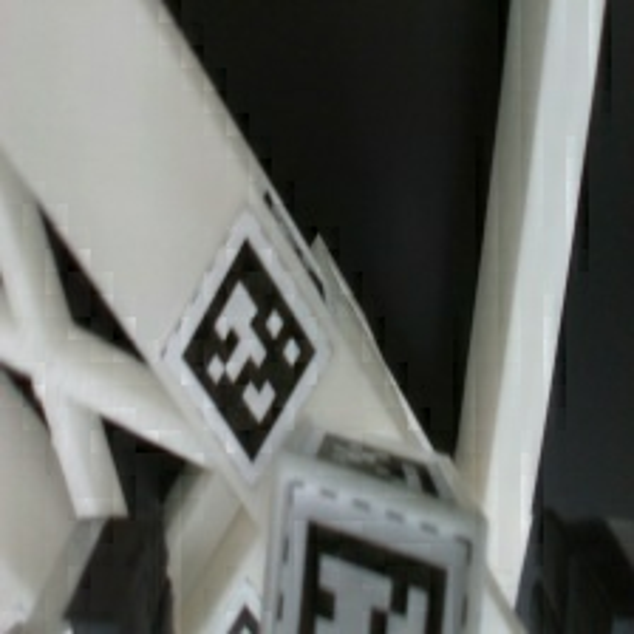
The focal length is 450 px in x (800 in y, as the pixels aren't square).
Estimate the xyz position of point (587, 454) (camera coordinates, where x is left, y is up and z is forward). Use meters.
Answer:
(-0.129, -0.039, 0.218)

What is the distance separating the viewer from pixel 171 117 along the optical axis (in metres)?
0.084

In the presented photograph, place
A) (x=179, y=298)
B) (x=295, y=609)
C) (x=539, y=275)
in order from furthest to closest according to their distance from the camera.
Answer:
(x=539, y=275) → (x=179, y=298) → (x=295, y=609)

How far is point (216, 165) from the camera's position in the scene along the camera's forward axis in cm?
8.6

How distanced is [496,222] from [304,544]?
5.98 inches

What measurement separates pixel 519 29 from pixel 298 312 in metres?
0.135

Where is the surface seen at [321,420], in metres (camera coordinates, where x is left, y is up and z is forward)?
(0.000, -0.013, 0.095)

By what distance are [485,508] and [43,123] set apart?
0.169 meters

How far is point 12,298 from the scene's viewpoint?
0.317 ft

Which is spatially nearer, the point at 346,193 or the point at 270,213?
the point at 270,213

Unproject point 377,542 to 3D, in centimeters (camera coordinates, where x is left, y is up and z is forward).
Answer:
(-0.8, -1.8, 6.2)

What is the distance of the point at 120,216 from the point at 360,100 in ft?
0.393

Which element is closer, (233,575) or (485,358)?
(233,575)

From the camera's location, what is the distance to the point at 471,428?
200 mm

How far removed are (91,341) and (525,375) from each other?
0.153 metres

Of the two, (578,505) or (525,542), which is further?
(578,505)

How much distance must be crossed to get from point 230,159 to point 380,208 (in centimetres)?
11.4

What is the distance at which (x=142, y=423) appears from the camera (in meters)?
0.100

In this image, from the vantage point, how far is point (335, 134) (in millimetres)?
186

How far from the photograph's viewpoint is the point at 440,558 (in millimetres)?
62

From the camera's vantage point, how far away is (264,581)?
0.212ft

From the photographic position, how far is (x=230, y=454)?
93 millimetres

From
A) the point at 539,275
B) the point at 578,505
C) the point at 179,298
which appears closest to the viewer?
the point at 179,298
